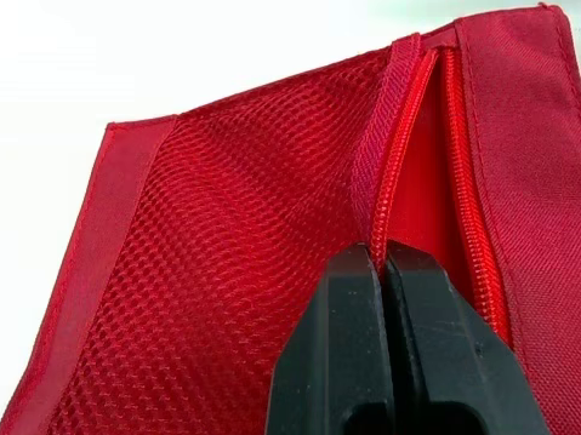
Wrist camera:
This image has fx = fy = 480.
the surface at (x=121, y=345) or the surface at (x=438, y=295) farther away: the surface at (x=121, y=345)
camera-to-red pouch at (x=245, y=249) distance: 13.3 cm
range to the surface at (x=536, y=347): 8.9 cm
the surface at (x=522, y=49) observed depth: 12.6 cm
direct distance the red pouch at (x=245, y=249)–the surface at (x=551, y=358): 7.9 cm
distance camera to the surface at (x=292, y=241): 12.8 cm
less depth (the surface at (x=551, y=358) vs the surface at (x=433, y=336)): the surface at (x=433, y=336)
